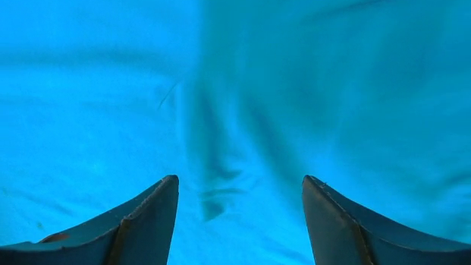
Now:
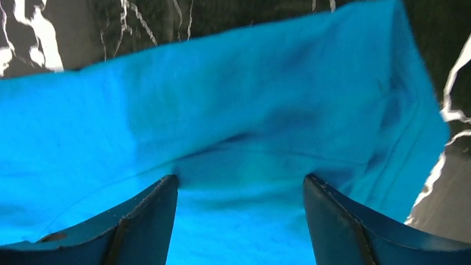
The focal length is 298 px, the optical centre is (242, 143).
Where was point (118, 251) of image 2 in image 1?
on the gripper
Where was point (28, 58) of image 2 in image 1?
out of view
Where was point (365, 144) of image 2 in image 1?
out of view
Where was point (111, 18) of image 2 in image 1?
out of view
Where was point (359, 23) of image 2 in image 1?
out of view
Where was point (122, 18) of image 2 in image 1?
out of view
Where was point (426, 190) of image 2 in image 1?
out of view
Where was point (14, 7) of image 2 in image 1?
out of view
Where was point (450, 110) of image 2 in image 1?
out of view
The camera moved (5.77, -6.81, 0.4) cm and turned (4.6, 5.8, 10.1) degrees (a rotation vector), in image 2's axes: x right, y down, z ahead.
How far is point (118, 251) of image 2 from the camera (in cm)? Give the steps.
Same point in image 1: it moves with the camera, so can't triangulate
Estimated depth ≈ 8.0 cm
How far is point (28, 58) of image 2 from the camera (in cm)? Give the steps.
Same point in image 1: out of view, so can't triangulate
Estimated depth ≈ 15.1 cm
